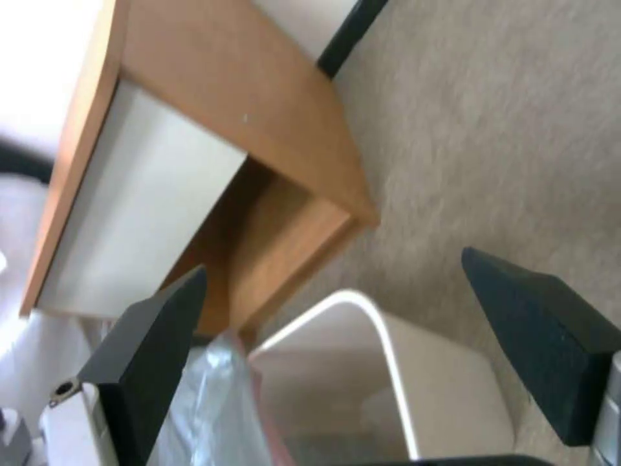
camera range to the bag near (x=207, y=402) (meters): 0.281
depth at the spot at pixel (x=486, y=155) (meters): 0.458
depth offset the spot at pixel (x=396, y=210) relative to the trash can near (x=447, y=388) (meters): 0.290
